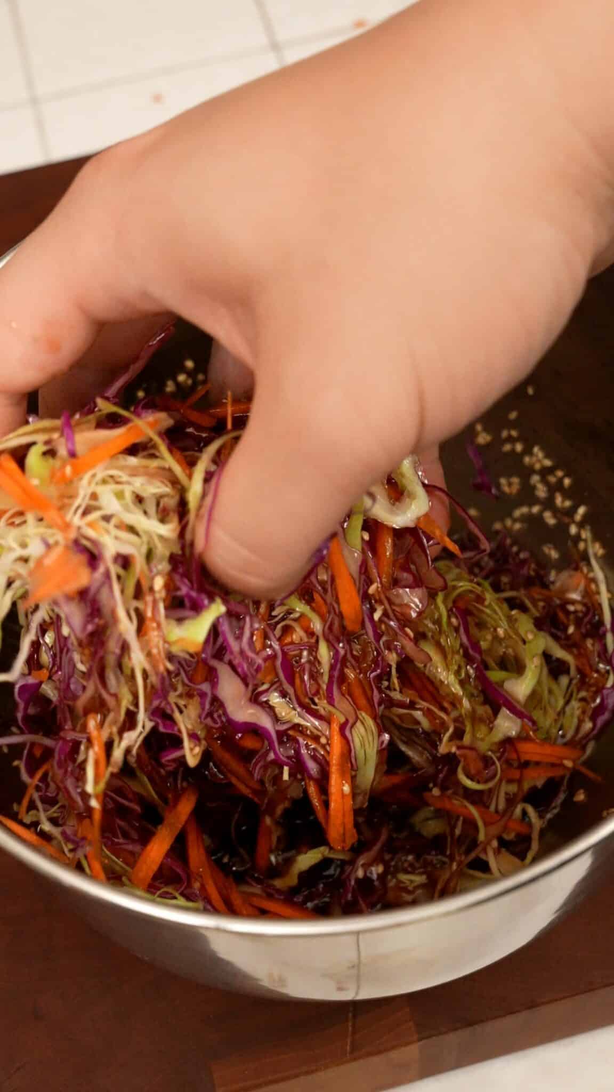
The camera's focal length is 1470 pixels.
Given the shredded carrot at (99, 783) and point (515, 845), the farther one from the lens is point (515, 845).
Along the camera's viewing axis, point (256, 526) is 31.2 cm out.
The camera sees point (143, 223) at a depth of 30.6 cm.
